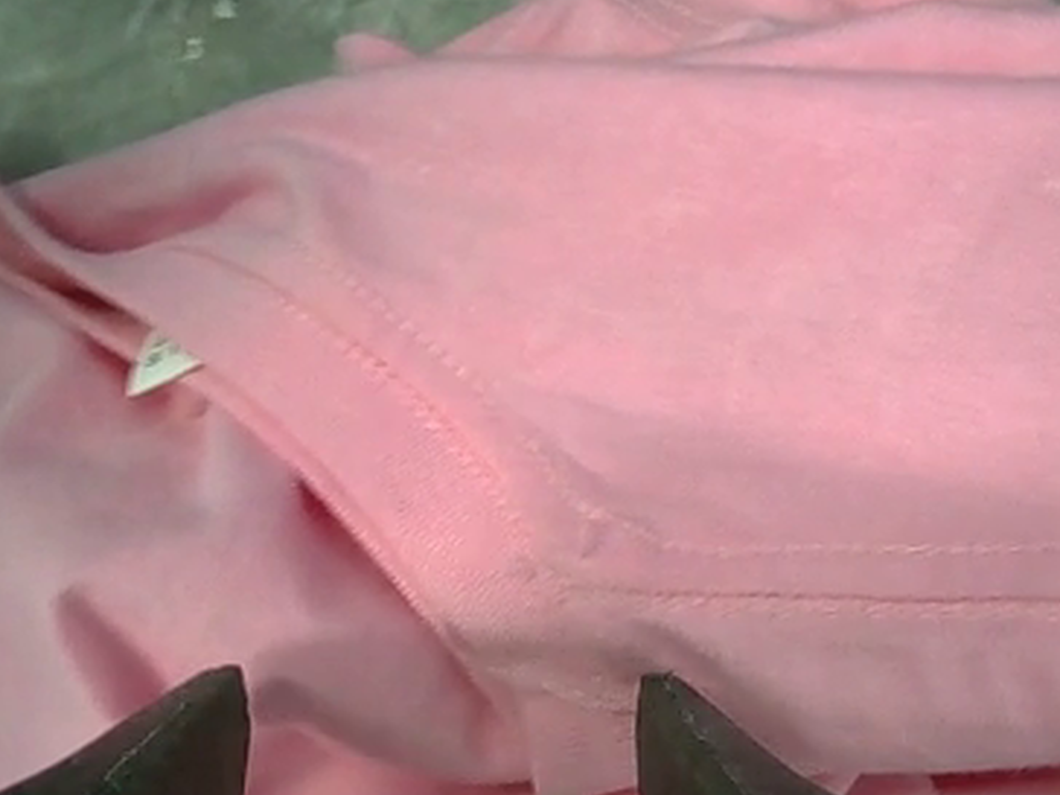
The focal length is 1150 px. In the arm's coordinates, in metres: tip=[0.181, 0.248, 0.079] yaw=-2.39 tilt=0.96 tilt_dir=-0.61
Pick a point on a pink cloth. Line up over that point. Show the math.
Pink cloth: at (840, 330)
Where the gripper would land: (462, 702)
Error right in the picture ≈ 0.051 m
Error up in the picture ≈ 0.047 m
Picture right, in the arm's axes = (cos(yaw), sin(yaw)) = (cos(-2.39), sin(-2.39)) = (-0.731, -0.683)
Picture up, in the arm's axes = (-sin(yaw), cos(yaw)) = (0.683, -0.731)
Move = error right × picture right + error up × picture up = 0.051 × (-0.731, -0.683) + 0.047 × (0.683, -0.731) = (-0.005, -0.069) m
Target = tip + move = (0.181, 0.248) + (-0.005, -0.069) = (0.176, 0.179) m
Distance to move = √((-0.005)² + (-0.069)²) = 0.069 m
Already lined up (within 0.02 m)? 0.069 ≥ 0.02, so no
